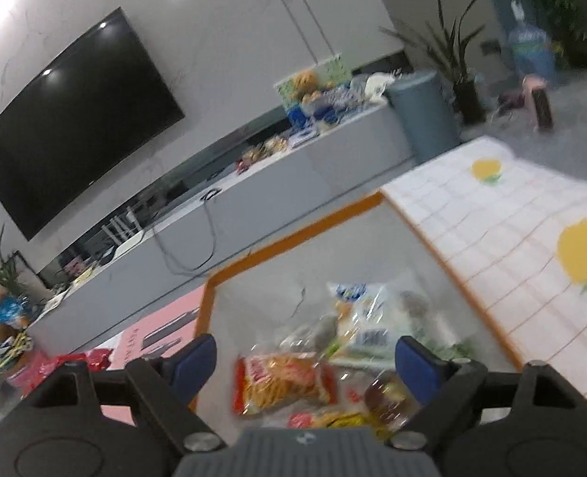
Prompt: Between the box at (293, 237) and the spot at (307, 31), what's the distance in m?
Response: 1.59 meters

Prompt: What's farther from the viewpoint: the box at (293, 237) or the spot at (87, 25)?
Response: the spot at (87, 25)

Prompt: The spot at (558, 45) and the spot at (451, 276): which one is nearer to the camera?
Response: the spot at (451, 276)

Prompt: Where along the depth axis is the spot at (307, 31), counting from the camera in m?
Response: 1.56 meters

